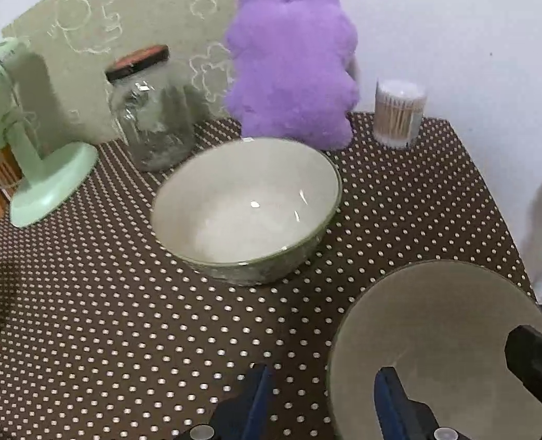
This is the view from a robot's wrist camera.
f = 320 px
Operator: Give the pixel coordinates of a large pale bowl.
Robot: (437, 344)
Operator: Depth of the purple plush toy from the viewer? A rough figure will do.
Robot: Looks like 287 mm.
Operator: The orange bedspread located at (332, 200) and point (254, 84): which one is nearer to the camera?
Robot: I can't tell, because I don't see any orange bedspread.
